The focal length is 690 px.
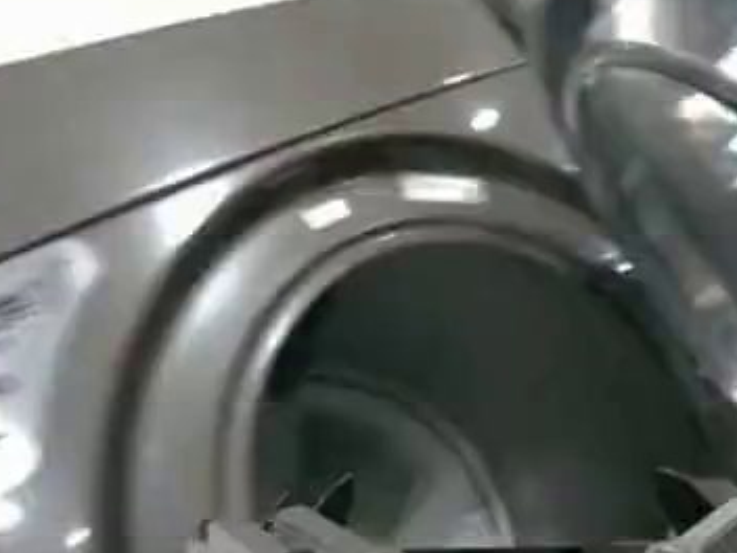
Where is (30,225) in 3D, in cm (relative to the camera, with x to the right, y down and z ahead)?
(-20.4, -3.0, 46.1)

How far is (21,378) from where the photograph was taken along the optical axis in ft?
1.388

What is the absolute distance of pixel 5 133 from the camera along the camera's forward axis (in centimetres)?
48.8

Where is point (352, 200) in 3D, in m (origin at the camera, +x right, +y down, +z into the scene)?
(-0.010, -0.059, 0.554)

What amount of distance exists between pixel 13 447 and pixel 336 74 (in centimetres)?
37.2

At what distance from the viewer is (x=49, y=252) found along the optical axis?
1.498 feet

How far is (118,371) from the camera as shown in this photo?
1.438 ft

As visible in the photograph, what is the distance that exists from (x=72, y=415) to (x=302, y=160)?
242 millimetres

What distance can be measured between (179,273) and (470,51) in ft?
1.233

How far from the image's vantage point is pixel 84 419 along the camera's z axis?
0.421m

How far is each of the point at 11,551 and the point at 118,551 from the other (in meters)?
0.051

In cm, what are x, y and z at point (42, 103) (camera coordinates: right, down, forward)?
(-21.4, -11.4, 50.6)

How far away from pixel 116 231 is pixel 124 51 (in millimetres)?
155

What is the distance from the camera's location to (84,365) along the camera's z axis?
43.4cm

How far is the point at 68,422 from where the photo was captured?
1.375ft

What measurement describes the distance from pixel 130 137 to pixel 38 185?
70 millimetres

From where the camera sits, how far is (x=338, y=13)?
648mm

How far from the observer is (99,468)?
0.413 metres

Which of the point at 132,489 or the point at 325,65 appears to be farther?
the point at 325,65

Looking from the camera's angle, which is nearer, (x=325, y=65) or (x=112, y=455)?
(x=112, y=455)
